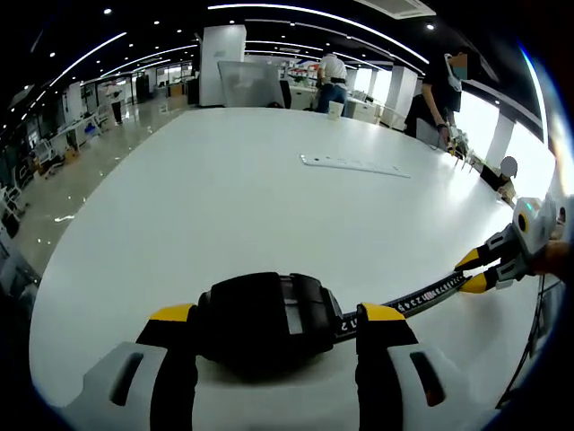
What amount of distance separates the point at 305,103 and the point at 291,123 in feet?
8.743

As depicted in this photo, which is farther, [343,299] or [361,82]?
[361,82]

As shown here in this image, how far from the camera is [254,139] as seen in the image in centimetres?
45.4

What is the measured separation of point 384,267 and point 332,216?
3.97 inches

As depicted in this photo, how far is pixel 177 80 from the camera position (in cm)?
384.6

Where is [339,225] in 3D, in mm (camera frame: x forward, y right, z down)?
(246, 77, 14)

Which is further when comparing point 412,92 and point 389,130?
point 412,92

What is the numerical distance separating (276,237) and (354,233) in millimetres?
105

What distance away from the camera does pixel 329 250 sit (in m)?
0.213

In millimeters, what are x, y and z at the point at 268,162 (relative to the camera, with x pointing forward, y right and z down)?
(361, -27, -105)

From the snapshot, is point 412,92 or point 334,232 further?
point 412,92

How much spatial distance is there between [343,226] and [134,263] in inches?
10.64

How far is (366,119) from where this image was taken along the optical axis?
3.135 m

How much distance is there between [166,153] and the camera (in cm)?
37.1

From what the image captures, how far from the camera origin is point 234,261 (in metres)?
0.190

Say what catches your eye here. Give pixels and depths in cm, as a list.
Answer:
- case (261, 306): 7.3 cm

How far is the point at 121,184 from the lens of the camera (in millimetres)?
273

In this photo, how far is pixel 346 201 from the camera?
29.0 centimetres
